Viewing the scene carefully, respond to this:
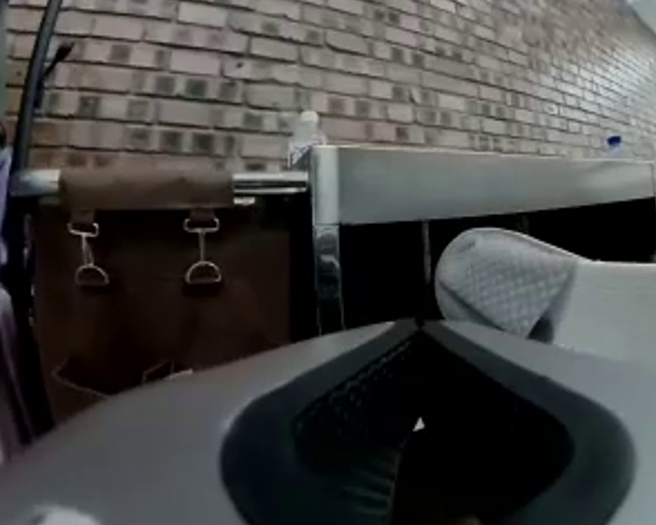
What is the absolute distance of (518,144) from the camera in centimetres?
100.8

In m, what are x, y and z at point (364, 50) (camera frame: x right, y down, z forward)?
(0.076, -0.564, 0.787)

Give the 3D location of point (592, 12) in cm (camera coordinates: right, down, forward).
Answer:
(149.1, -138.9, 117.2)

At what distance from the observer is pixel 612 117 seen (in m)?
1.260

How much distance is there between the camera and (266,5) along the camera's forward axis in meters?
0.691

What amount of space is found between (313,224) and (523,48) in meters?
1.285

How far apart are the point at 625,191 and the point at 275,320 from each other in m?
0.623

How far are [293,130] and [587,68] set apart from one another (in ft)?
5.139

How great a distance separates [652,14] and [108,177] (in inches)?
142.72

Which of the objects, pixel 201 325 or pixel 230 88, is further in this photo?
pixel 230 88

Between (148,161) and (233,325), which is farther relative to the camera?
(148,161)

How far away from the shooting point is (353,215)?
0.330 m

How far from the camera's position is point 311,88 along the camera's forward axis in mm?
759

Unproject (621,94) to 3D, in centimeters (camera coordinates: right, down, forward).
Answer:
(168.4, -89.0, 129.5)

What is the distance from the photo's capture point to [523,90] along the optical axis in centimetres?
99.9

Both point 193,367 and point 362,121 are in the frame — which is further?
point 362,121

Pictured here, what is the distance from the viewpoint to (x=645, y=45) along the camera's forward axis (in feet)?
4.836

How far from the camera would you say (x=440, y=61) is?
34.21 inches

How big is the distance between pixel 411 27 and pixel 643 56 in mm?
2286

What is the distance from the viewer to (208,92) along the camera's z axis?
69.0cm

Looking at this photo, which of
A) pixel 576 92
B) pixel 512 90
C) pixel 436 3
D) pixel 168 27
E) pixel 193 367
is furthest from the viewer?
pixel 576 92

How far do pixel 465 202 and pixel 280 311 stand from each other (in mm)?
234

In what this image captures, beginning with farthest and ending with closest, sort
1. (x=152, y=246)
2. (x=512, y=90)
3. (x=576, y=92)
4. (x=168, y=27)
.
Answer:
(x=576, y=92) → (x=512, y=90) → (x=168, y=27) → (x=152, y=246)
